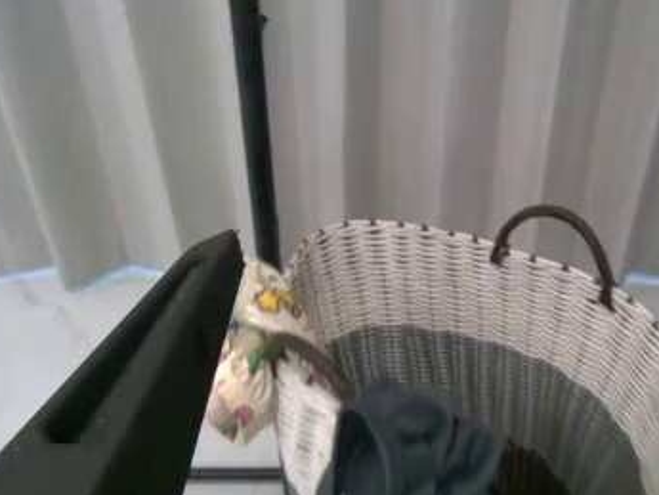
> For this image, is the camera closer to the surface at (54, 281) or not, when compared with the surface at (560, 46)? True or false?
false
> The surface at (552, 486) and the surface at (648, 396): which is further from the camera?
That's the surface at (552, 486).
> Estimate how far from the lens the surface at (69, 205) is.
I'd estimate 4.6 feet.
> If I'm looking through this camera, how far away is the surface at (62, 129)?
4.3 feet.
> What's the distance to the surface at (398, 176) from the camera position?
4.3 feet.
